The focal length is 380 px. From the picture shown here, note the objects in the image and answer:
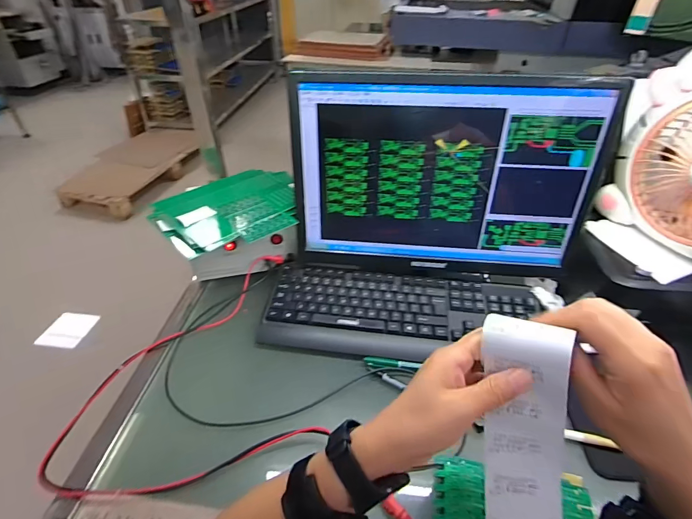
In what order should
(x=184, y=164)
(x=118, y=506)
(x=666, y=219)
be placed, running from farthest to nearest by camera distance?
(x=184, y=164) → (x=666, y=219) → (x=118, y=506)

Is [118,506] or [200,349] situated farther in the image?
[200,349]

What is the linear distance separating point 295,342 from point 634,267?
49.8 cm

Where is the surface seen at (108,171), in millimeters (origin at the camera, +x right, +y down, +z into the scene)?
(-1449, -536, 2309)

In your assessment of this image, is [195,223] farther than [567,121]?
Yes

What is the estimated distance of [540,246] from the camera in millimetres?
590

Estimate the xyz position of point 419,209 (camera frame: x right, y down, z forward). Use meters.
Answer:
(0.113, -0.077, 0.584)

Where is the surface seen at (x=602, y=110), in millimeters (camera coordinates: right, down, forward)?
(327, -189, 482)

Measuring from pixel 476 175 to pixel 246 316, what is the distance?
41.2 centimetres

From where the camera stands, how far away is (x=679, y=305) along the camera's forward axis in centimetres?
59.0

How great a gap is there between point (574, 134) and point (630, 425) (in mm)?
388

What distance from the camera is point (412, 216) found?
591 millimetres

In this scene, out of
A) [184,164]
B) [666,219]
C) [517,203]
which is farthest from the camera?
[184,164]

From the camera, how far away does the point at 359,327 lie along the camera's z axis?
22.83 inches

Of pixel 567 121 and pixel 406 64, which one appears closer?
pixel 567 121

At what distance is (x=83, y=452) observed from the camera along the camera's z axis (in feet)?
1.534

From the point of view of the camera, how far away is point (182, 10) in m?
0.563

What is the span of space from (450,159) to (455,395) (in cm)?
36.9

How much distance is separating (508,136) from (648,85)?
226 mm

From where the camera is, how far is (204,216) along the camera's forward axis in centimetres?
61.5

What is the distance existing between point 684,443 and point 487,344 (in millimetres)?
124

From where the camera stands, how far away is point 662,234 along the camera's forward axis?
1.813ft

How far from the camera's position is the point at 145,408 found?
0.508 m
